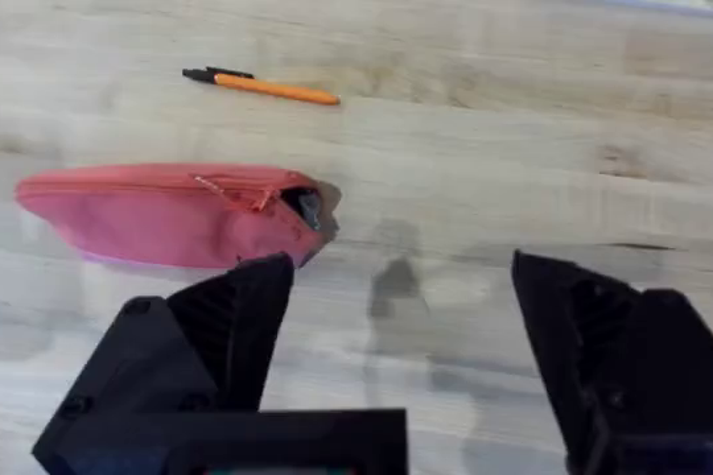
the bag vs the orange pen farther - the orange pen
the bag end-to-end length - 215 millimetres
